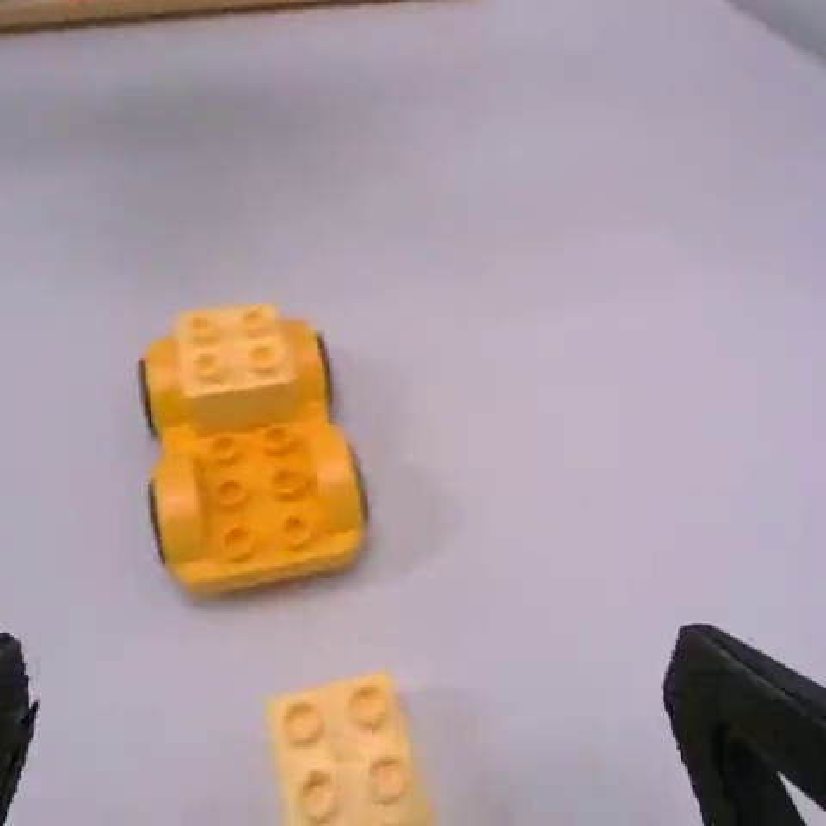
The orange car located at (262, 499) sideways from the fingers: how far?
(A) right: 1.0in
(B) left: 1.0in
Answer:
(B)
Looking at the image, does the pale studded block located at (236, 408) sit to the right of the end effector?
(A) No
(B) Yes
Answer:
(A)
